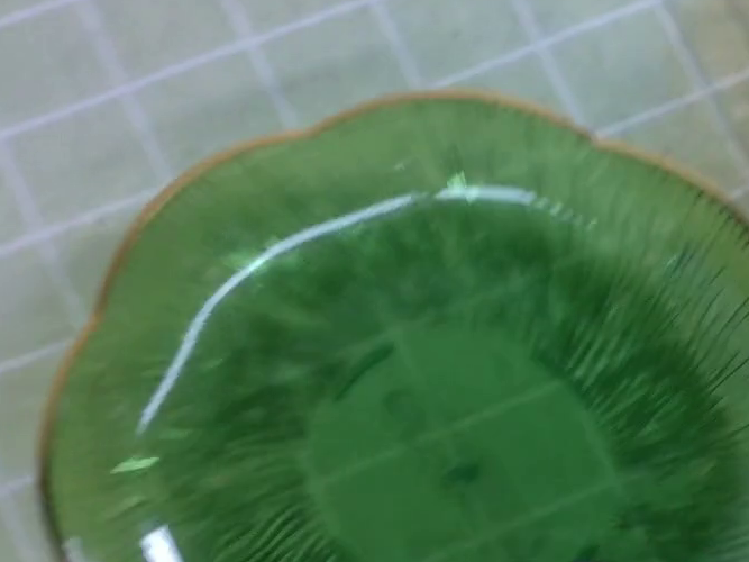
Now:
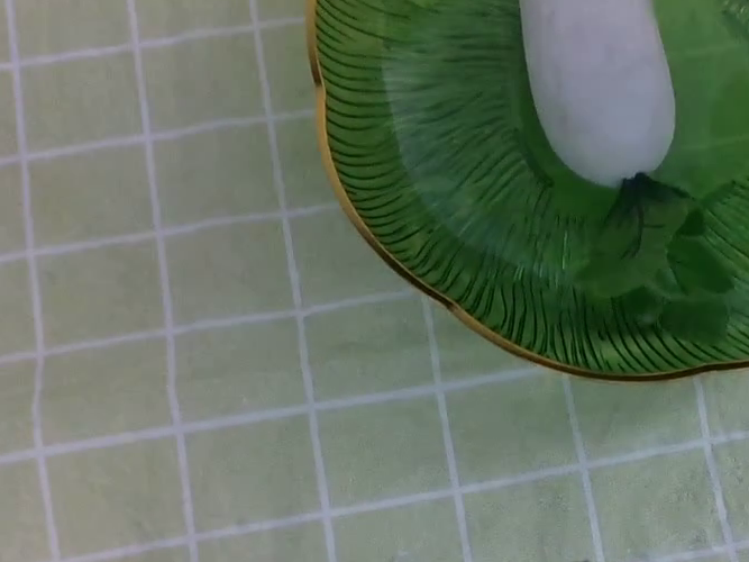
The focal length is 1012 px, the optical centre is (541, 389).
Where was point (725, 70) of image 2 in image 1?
[556, 415]
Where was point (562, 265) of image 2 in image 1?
out of view
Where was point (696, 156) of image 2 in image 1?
[541, 524]
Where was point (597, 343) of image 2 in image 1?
out of view
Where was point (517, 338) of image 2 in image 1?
out of view
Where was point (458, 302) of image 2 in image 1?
out of view
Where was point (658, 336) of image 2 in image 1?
out of view
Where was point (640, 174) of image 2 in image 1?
out of view
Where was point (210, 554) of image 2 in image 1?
out of view
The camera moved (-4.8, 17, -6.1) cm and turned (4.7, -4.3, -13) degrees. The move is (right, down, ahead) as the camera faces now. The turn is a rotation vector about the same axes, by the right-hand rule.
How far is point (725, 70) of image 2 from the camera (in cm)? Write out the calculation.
Same point in image 1: (556, 415)
Lens distortion: small
Corrected for the turn = (556, 415) rotated by (-4.7, 4.3, 13) degrees = (616, 509)
Disparity in y = 509 − 70 = 439 px
Pixels from centre = 509 − 389 = 120 px
Depth = (focal length × move down − pixels from centre × move ahead) / disparity = (1012 × 17 − 120 × (-6.1)) / 439 = (17204 − (-732)) / 439 = 17936 / 439 = 40.9 cm
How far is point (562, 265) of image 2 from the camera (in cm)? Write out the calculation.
Same point in image 1: out of view, so can't triangulate
Estimated depth ≈ 38.8 cm
